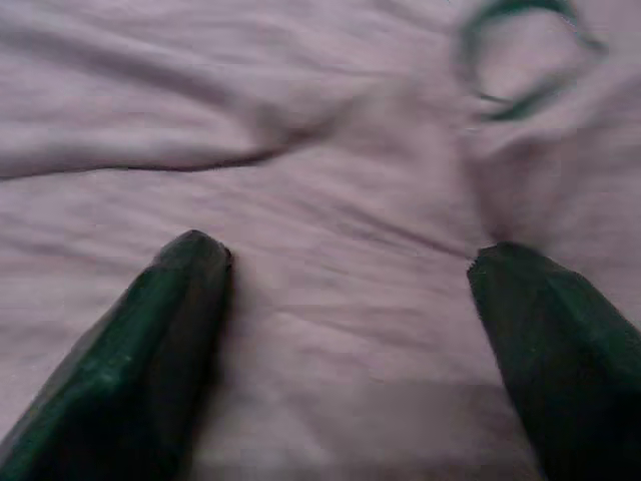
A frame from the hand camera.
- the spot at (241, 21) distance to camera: 12.7 centimeters
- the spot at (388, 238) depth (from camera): 10.2 centimeters
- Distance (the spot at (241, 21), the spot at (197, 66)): 2.5 centimeters
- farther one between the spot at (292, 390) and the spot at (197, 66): the spot at (197, 66)
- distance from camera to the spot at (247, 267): 10.2 centimeters
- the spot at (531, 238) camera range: 9.7 centimeters
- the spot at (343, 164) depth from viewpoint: 10.8 centimeters
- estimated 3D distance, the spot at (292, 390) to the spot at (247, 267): 3.2 centimeters
